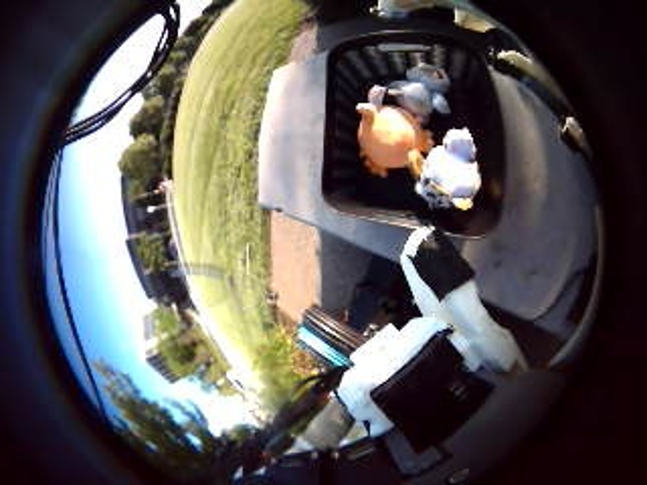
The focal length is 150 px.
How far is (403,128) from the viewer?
0.686 feet

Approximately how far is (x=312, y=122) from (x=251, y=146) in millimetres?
1423

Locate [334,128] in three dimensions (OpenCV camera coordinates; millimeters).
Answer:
(22, -213, 258)

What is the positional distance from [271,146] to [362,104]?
16.11 inches

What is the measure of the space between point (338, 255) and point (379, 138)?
995 mm

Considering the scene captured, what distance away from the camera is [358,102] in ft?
0.95

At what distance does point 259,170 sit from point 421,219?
2.010 ft

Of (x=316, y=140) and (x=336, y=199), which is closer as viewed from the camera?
(x=336, y=199)

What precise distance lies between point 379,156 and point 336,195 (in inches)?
4.46

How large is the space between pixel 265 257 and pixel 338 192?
1.66m

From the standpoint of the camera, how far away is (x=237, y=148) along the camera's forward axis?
5.215 feet

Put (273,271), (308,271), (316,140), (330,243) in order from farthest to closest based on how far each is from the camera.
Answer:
(273,271), (308,271), (330,243), (316,140)

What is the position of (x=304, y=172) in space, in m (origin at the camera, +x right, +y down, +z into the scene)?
(-0.059, -0.209, 0.466)

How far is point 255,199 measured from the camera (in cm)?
157.1

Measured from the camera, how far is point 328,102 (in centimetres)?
22.4

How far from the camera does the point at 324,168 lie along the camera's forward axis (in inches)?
10.63

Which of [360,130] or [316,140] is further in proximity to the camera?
[316,140]

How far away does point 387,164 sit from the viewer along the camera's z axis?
26.2 cm

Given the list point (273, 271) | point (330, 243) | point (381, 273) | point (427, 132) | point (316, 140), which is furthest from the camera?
point (273, 271)

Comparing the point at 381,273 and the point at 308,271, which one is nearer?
the point at 381,273

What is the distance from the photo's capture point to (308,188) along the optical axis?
479mm

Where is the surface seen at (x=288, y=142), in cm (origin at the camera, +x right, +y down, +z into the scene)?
(-11.8, -32.5, 46.4)

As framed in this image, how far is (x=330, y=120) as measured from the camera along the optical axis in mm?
243
